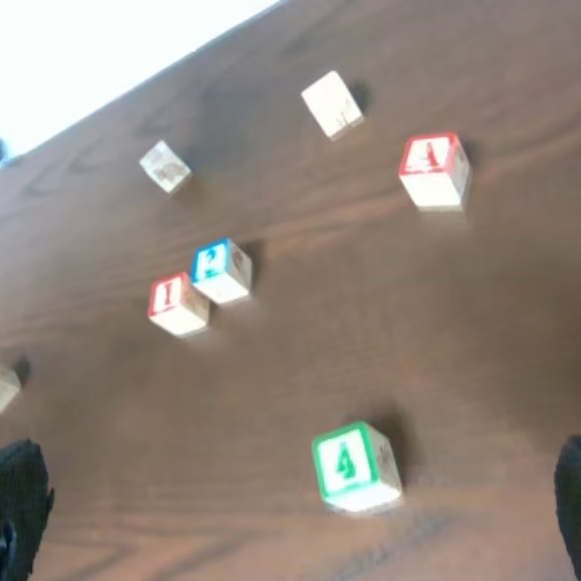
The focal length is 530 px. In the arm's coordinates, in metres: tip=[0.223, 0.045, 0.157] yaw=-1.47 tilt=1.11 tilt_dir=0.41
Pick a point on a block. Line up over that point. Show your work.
Block: pixel (357, 473)
Where the gripper would land: (505, 570)
Gap right in the image ≈ -0.049 m
Gap up in the image ≈ 0.039 m
Image right, in the arm's axes = (cos(yaw), sin(yaw)) = (cos(-1.47), sin(-1.47)) = (0.101, -0.995)
Image up, in the arm's axes = (-sin(yaw), cos(yaw)) = (0.995, 0.101)
Move = gap right · image right + gap up · image up = -0.049 · (0.101, -0.995) + 0.039 · (0.995, 0.101) = (0.034, 0.053) m
Goal = tip + move = (0.223, 0.045) + (0.034, 0.053) = (0.257, 0.098) m
Distance to move = √(0.034² + 0.053²) = 0.063 m
Already lined up (within 0.02 m)? 0.063 ≥ 0.02, so no
